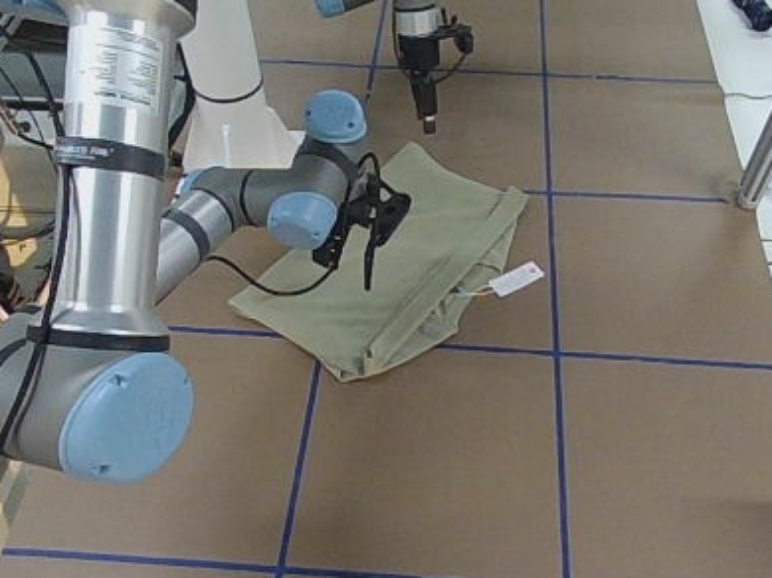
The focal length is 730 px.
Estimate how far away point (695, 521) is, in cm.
106.2
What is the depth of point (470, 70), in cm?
170.2
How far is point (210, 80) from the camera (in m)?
1.238
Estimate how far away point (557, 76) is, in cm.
169.5
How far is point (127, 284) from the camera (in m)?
0.617
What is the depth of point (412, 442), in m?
1.134
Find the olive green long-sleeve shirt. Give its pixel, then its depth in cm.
(454, 242), 136.3 cm
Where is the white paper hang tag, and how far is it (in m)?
(517, 278), 1.329 m
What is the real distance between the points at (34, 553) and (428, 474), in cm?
56.9
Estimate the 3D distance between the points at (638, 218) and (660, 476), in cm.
55.6
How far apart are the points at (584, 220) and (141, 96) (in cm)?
98.4
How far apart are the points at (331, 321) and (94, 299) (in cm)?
66.3
